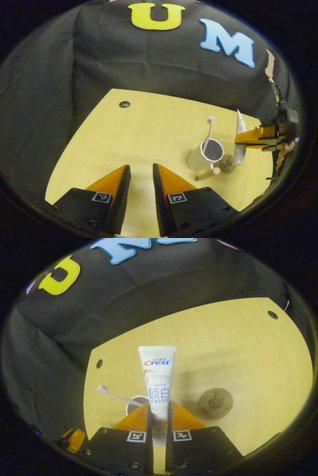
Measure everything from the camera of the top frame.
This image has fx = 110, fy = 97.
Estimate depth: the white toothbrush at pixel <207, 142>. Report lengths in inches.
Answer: 10.4in
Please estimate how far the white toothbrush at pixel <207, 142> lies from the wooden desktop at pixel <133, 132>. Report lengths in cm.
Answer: 25.7cm
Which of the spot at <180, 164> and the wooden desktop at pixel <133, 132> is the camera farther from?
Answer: The wooden desktop at pixel <133, 132>
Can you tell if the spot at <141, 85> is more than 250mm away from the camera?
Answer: Yes
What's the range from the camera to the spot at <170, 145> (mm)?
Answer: 363mm
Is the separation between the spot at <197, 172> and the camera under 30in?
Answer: Yes
